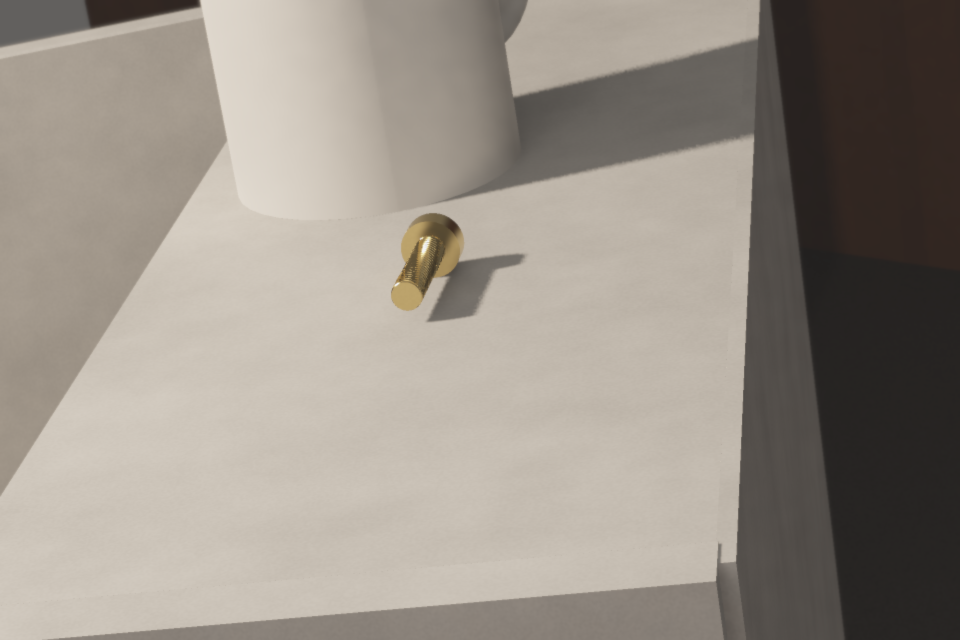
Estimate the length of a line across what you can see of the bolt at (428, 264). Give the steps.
Physical size: about 1.3 cm
Edge pixels: (401, 251), (446, 273)
Size in the image = sqrt((446 - 401)^2 + (273 - 251)^2) = 50 px
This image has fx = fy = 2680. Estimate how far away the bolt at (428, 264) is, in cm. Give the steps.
Depth = focal length * physical size / size in the image = 2680 * 1.3 / 50 = 69.7 cm
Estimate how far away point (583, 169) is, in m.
0.742
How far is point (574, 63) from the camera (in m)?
0.846
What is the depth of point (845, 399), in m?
4.257
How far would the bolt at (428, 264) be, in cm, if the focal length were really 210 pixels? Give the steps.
Depth = focal length * physical size / size in the image = 210 * 1.3 / 50 = 5.5 cm
